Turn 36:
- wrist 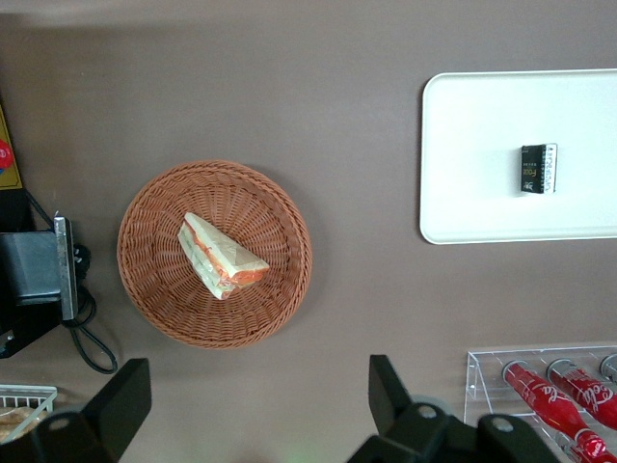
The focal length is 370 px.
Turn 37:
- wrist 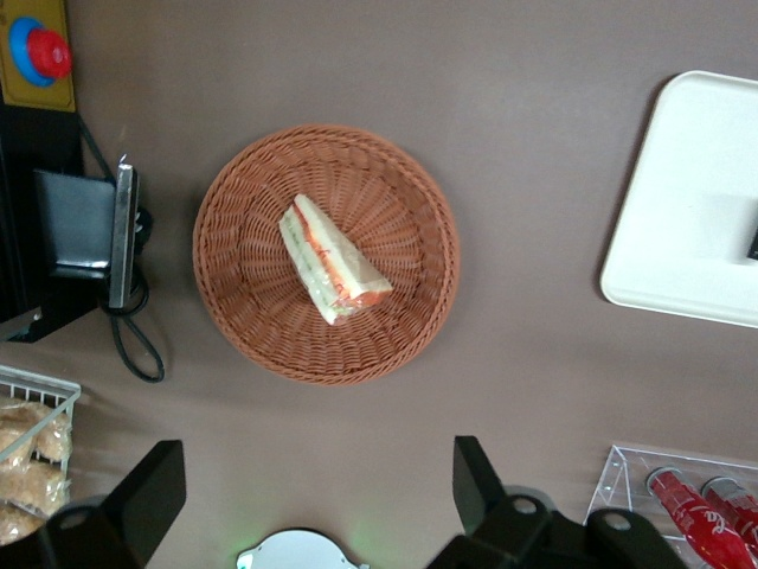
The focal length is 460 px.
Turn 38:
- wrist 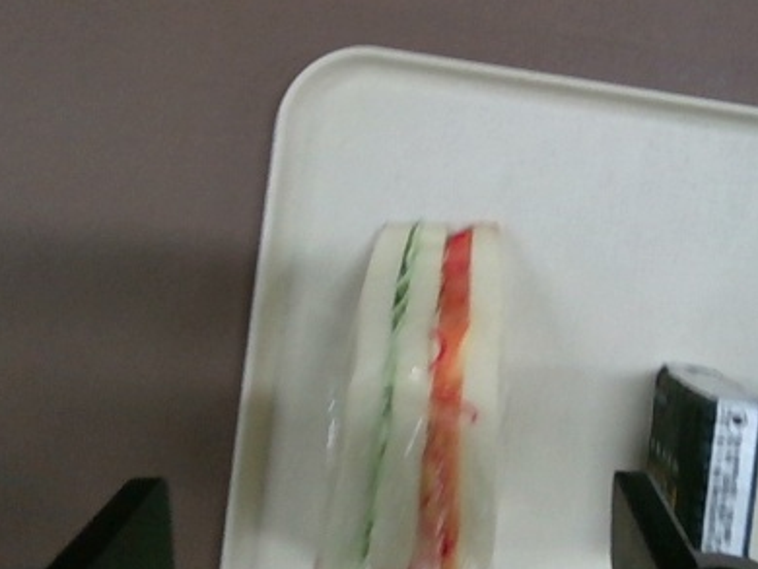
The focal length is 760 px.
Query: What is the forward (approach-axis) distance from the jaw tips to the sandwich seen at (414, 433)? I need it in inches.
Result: 2.7
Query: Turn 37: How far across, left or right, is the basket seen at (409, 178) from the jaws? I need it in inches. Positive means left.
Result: -1.6
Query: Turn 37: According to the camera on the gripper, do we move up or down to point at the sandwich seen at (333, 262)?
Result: up
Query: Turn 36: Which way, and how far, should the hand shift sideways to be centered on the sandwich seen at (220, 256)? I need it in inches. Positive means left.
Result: 4.3
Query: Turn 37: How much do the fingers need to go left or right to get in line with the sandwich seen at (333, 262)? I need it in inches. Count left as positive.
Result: 1.3
